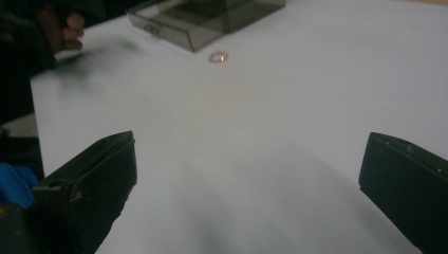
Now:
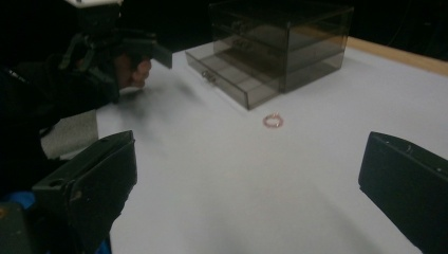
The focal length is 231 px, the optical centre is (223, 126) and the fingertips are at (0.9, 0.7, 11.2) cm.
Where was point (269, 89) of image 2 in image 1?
[214, 32]
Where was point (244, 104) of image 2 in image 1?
[189, 47]
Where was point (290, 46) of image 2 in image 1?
out of view
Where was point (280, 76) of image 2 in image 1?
[222, 15]
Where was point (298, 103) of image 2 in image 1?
[244, 40]
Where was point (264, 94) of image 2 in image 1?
[209, 37]
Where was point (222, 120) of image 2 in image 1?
[167, 65]
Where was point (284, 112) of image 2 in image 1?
[229, 49]
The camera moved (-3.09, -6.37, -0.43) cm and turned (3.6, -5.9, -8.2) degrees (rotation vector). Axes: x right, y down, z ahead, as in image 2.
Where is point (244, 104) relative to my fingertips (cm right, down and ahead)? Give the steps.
Match in image 1: (189, 47)
Lens distortion: small
Without the rotation = (189, 47) rotated by (-3.6, 5.9, 8.2) degrees = (224, 61)
Disparity in y = 61 - 104 = -43 px
Pixels from centre = 61 - 126 = -65 px
Depth = (focal length · move down - pixels from centre · move ahead) / disparity = (231 · (-6.37) - (-65) · (-0.43)) / (-43) = (-1471.47 - 27.95) / (-43) = -1499.42 / (-43) = 34.9 cm
Right of the camera = (x - centre x) · depth / focal length = (244 - 223) · 34.9 / 231 = 3.2 cm
Down from the camera = (y - centre y) · depth / focal length = (104 - 126) · 34.9 / 231 = -3.3 cm
Offset = (right, down, depth) - fingertips = (3.2, -3.3, 34.9) - (0.9, 0.7, 11.2) = (2.3, -4.0, 23.7) cm
Would closing now pinch that exact spot? no
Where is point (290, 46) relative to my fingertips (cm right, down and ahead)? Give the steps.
Match in image 1: out of view, so can't triangulate
Depth by eye ≈ 31.9 cm
Right of the camera ≈ 9.2 cm
Down from the camera ≈ -11.2 cm
Offset = (right, down, depth) - fingertips = (9.2, -11.2, 31.9) - (0.9, 0.7, 11.2) = (8.3, -11.9, 20.7) cm
Would closing now pinch that exact spot? no
